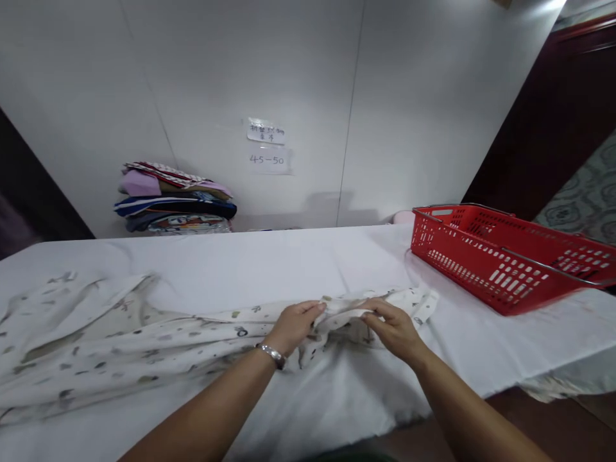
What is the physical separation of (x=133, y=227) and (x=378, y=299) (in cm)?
112.6

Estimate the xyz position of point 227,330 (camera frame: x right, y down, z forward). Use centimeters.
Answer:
(-15.7, 25.9, 40.6)

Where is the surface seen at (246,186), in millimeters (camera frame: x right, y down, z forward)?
(-380, -372, 1287)

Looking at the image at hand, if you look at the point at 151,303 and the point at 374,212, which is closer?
the point at 151,303

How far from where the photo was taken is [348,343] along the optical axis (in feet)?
1.370

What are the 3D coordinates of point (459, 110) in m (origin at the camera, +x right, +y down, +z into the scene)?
(1.105, -1.170, 1.368)

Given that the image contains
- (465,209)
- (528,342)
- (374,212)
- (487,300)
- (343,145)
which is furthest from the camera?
(374,212)

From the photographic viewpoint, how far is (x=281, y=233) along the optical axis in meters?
0.906

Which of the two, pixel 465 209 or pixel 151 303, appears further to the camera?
pixel 465 209

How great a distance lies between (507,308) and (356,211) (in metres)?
1.377

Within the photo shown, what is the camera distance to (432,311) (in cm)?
48.6

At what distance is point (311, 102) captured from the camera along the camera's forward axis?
3.726 ft

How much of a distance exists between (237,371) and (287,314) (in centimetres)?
10.8

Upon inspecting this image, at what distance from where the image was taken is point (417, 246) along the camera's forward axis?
73.6 centimetres

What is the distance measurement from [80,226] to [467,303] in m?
1.811

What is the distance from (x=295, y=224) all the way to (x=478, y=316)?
1318 millimetres

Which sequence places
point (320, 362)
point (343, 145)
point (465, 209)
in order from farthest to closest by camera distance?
1. point (343, 145)
2. point (465, 209)
3. point (320, 362)

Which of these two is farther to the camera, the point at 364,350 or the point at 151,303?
the point at 151,303

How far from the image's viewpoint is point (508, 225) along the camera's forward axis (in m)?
0.664

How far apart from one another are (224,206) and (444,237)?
0.978 m

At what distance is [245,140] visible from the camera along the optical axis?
1.148 meters

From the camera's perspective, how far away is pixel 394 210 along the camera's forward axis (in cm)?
186.2

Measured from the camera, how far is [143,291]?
571mm
